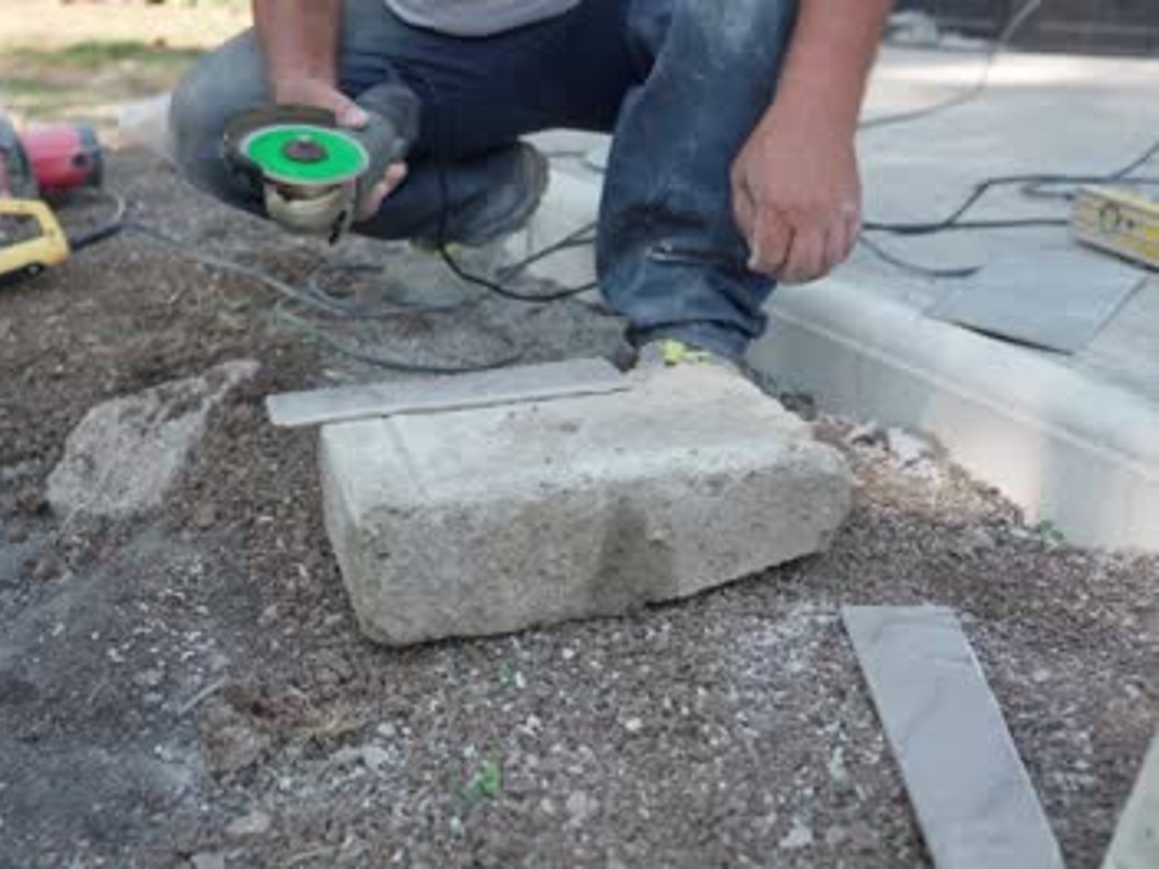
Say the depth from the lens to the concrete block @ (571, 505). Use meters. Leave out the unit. 1.51
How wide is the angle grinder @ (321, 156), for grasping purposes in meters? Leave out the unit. 0.11
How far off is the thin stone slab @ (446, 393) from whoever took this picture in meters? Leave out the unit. 1.68
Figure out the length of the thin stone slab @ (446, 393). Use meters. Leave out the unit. 0.29
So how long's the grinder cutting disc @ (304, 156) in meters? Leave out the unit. 0.11
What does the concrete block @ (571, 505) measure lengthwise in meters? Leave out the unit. 0.39
